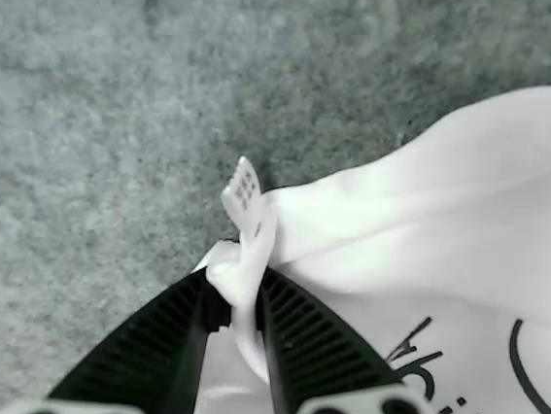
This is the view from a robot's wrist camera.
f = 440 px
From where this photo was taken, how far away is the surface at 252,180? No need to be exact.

11 centimetres or so.

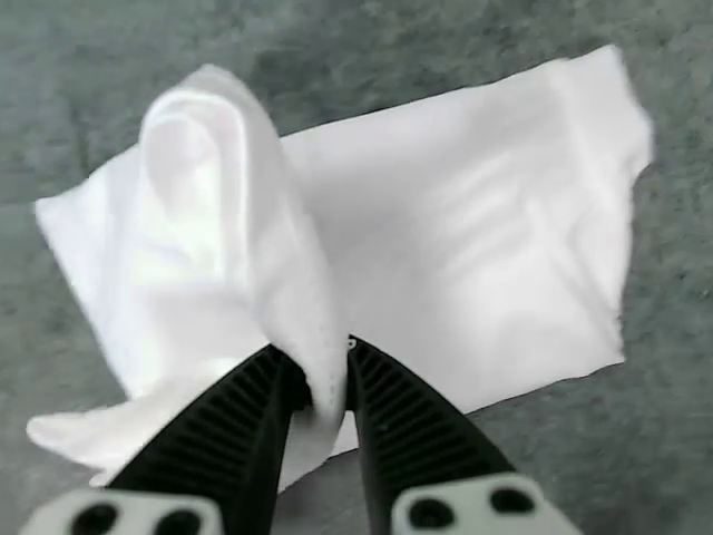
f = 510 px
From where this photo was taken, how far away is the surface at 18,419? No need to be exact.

20 centimetres or so.

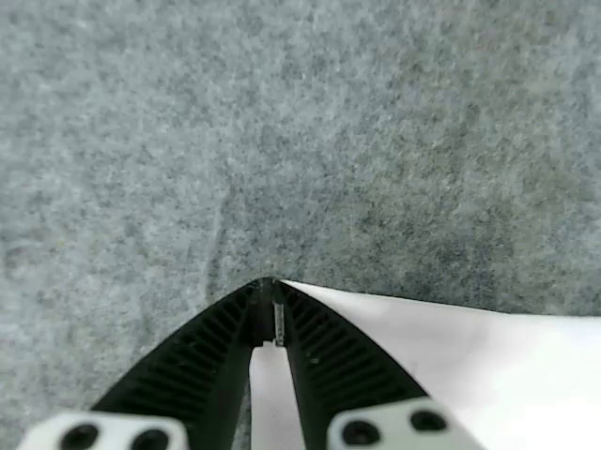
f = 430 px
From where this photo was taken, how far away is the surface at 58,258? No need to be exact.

12 centimetres or so.

